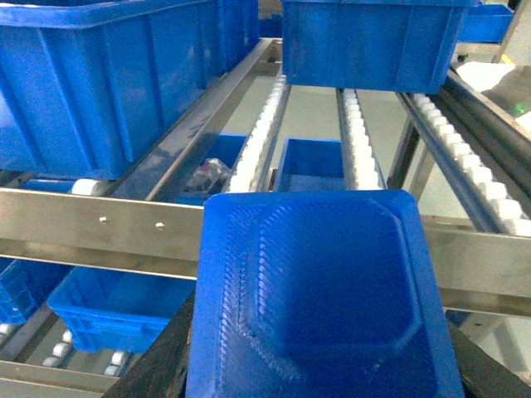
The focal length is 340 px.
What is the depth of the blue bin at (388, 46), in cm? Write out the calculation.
Real size: about 31.5 cm
Edges: (283, 46), (455, 46)
Size in pixels = 455 - 283 = 172 px
Distance = focal length * real size / size in pixels = 340 * 31.5 / 172 = 62.3 cm
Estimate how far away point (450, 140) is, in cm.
51.3
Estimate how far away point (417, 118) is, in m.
0.63
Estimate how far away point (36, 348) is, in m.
0.78
